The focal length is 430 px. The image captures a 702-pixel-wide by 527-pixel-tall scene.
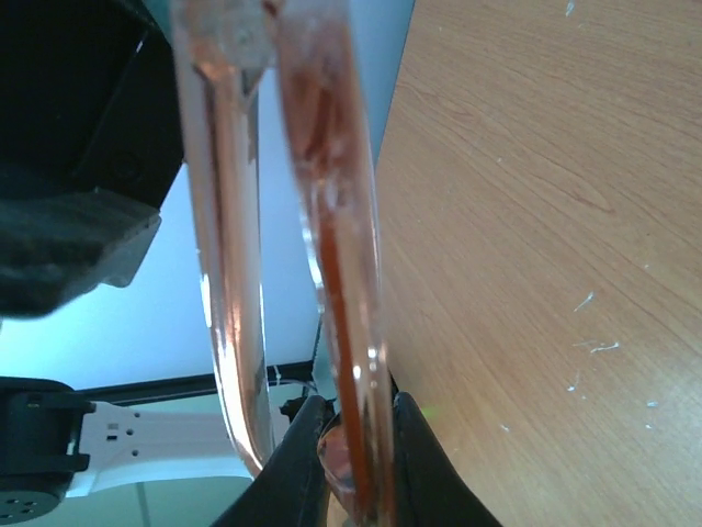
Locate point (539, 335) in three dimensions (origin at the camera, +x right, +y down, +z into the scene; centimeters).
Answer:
(13.5, 5.3, 30.6)

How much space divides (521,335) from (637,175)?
139 millimetres

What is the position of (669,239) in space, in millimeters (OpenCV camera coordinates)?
(165, -11, 219)

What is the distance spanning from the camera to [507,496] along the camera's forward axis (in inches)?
13.55

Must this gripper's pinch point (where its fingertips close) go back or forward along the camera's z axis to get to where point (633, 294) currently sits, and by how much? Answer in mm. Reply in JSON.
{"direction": "forward", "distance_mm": 143}

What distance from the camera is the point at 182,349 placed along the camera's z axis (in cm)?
75.4

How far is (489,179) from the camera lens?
35.0cm

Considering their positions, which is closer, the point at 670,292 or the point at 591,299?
the point at 670,292

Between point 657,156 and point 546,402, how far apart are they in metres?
0.176

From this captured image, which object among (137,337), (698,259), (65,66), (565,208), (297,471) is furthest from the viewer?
(137,337)

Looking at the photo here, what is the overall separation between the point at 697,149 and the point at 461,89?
0.694 ft

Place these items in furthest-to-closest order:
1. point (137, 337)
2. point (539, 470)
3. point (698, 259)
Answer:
point (137, 337), point (539, 470), point (698, 259)

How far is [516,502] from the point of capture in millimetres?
335

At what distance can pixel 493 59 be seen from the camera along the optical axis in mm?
338

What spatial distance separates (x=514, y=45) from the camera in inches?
12.42

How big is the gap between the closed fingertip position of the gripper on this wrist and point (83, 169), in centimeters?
8.3

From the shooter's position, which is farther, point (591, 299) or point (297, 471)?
point (591, 299)

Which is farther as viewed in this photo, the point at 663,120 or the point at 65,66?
the point at 663,120

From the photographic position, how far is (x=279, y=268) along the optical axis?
710 mm

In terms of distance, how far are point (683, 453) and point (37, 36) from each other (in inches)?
12.02

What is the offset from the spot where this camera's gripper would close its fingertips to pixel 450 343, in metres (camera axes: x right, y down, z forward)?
(0.095, 0.046, 0.318)

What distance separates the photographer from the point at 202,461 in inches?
15.23

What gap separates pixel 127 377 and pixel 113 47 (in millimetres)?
786

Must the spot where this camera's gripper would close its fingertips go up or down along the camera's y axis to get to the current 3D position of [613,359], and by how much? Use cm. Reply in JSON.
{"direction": "down", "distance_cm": 2.5}

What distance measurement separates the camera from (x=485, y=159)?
0.353 meters

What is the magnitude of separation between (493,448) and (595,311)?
16.2 cm

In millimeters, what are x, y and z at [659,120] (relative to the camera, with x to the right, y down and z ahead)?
(161, -74, 221)
